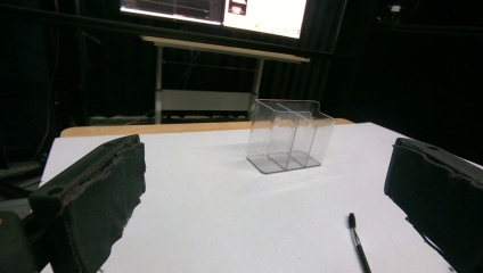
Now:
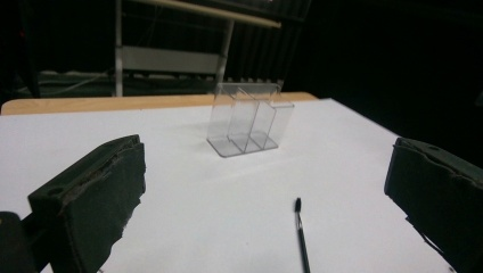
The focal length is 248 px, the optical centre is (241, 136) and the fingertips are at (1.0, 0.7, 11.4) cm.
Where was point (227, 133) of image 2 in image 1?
[266, 152]
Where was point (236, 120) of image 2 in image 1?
[275, 141]
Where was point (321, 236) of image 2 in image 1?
[384, 253]
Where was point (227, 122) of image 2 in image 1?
[266, 143]
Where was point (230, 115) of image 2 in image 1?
[269, 137]
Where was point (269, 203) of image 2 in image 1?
[318, 218]
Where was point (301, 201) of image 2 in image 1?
[355, 217]
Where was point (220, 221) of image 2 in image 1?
[266, 234]
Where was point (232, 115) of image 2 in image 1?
[271, 137]
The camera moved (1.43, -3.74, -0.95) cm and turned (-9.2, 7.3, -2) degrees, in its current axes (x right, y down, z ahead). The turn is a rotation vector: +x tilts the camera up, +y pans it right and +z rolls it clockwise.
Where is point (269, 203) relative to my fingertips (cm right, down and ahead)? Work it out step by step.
In image 1: (318, 218)
Lens distortion: small
Corrected for the turn = (318, 218) rotated by (9.2, -7.3, 2) degrees = (280, 176)
Parallax in y = 176 - 203 = -27 px
Pixels from centre = 176 - 136 = 40 px
Depth = (focal length * move down - pixels from centre * move ahead) / parallax = (248 * (-3.74) - 40 * (-0.95)) / (-27) = (-927.52 - (-38)) / (-27) = -889.52 / (-27) = 32.9 cm
Right of the camera = (x - centre x) * depth / focal length = (269 - 241) * 32.9 / 248 = 3.7 cm
Down from the camera = (y - centre y) * depth / focal length = (203 - 136) * 32.9 / 248 = 8.9 cm
From the fingertips = (right, down, depth) - fingertips = (3.7, 8.9, 32.9) - (1.0, 0.7, 11.4) = (2.7, 8.2, 21.5) cm
Would the fingertips close on that exact spot? no
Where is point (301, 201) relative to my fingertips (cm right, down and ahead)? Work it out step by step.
In image 1: (355, 217)
Lens distortion: small
Corrected for the turn = (355, 217) rotated by (9.2, -7.3, 2) degrees = (313, 175)
Parallax in y = 175 - 201 = -26 px
Pixels from centre = 175 - 136 = 39 px
Depth = (focal length * move down - pixels from centre * move ahead) / parallax = (248 * (-3.74) - 39 * (-0.95)) / (-26) = (-927.52 - (-37.05)) / (-26) = -890.47 / (-26) = 34.2 cm
Right of the camera = (x - centre x) * depth / focal length = (301 - 241) * 34.2 / 248 = 8.3 cm
Down from the camera = (y - centre y) * depth / focal length = (201 - 136) * 34.2 / 248 = 9.0 cm
From the fingertips = (right, down, depth) - fingertips = (8.3, 9.0, 34.2) - (1.0, 0.7, 11.4) = (7.3, 8.3, 22.8) cm
Would the fingertips close on that exact spot? no
